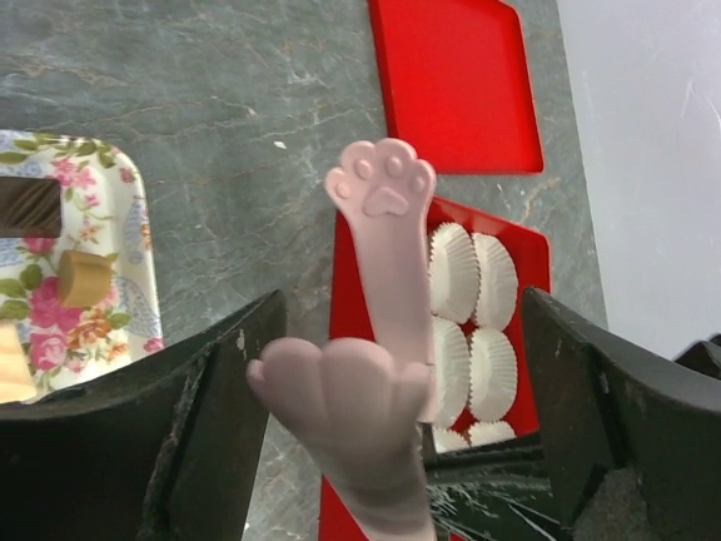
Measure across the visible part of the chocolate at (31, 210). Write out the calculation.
Physical size ≈ 2.6 cm
Edges: (31, 178), (31, 237)
Size in the image = 237 - 178 = 59 px
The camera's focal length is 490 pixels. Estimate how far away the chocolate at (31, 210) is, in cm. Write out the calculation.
Distance from the camera = focal length · physical size / size in the image = 490 · 2.6 / 59 = 21.6 cm
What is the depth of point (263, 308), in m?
0.126
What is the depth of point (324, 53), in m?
0.367
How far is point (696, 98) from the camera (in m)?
0.637
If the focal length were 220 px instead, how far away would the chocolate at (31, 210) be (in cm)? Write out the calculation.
Distance from the camera = focal length · physical size / size in the image = 220 · 2.6 / 59 = 9.7 cm
